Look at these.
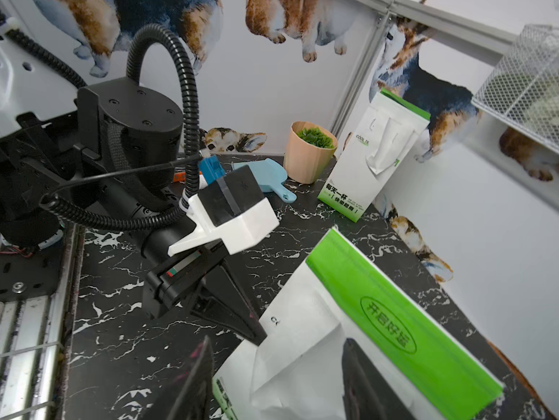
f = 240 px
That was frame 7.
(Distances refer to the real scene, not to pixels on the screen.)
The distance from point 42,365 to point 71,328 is 0.04m.
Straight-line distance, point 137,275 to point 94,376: 0.13m.
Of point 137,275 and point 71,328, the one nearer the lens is point 71,328.
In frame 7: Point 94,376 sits 0.28m from the camera.
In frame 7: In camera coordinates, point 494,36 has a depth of 0.46m.
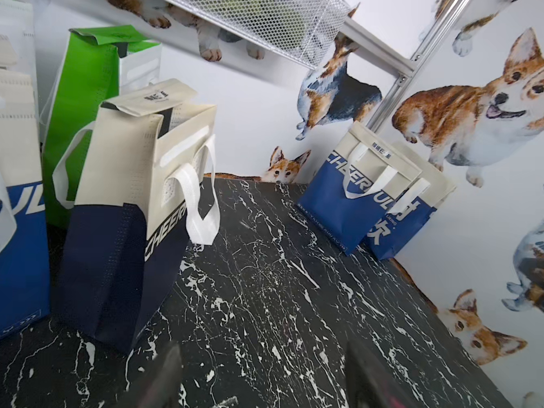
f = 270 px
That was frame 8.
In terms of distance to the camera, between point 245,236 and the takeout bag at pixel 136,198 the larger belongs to point 245,236.
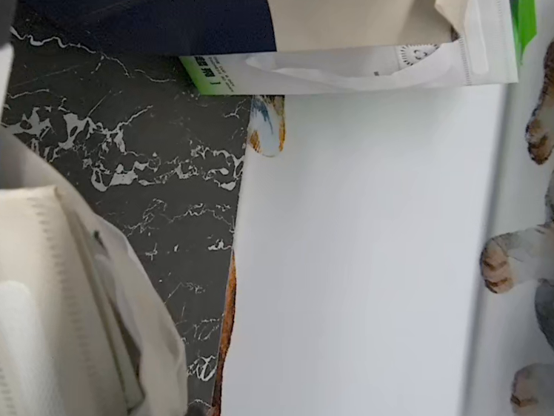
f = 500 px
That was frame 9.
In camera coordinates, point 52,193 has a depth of 0.10m.
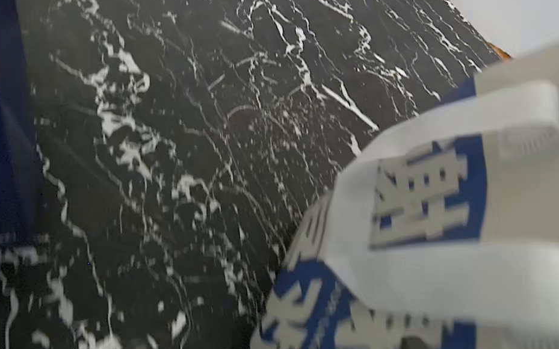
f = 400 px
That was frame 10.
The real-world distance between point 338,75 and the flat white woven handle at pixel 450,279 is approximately 0.35m.
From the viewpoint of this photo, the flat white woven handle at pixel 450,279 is 0.16m away.
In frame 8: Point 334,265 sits 0.66m from the camera.
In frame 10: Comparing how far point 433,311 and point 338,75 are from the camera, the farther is point 338,75.
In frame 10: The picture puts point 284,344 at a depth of 0.24m.
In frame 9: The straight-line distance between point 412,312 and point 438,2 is 0.35m.
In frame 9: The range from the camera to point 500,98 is 0.47m.
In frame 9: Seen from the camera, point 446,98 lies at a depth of 0.49m.
